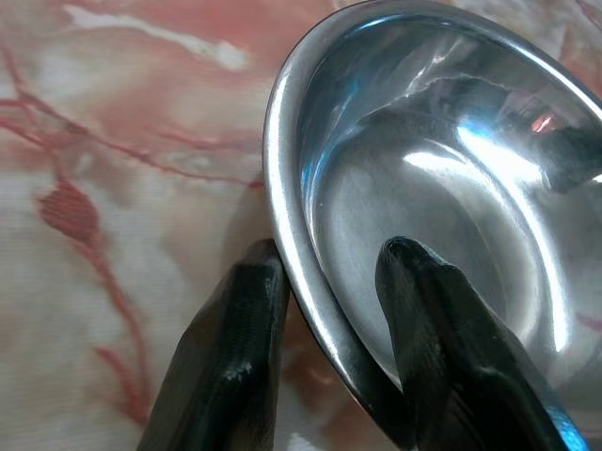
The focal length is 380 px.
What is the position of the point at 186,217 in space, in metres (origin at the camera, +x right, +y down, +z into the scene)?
(-0.041, -0.003, 0.131)

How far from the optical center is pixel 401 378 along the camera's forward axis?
7.7cm

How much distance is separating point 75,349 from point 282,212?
2.86 inches

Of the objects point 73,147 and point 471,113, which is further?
point 471,113

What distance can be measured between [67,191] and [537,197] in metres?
0.193

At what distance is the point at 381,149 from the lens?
16.2cm

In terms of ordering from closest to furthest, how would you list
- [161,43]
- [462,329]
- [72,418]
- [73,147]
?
[462,329], [72,418], [73,147], [161,43]

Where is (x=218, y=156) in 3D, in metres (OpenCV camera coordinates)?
(-0.033, -0.027, 0.146)

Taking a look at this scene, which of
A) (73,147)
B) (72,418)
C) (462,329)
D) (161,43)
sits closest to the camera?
(462,329)

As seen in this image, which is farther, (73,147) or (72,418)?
(73,147)

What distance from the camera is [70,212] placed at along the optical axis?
120 mm

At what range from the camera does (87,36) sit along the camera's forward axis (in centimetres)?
15.3

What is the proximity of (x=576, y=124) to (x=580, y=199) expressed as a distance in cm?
3.3

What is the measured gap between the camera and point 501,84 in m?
0.165

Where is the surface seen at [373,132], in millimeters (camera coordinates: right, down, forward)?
(29, -39, 161)

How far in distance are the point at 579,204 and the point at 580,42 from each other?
208mm

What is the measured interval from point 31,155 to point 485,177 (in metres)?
0.183

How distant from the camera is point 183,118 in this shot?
0.491 feet

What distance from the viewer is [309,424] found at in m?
0.114

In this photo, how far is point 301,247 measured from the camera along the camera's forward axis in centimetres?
8.1

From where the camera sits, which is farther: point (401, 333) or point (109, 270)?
point (109, 270)

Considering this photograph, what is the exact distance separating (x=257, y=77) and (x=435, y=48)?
7.6 centimetres

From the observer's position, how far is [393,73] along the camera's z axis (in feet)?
0.493
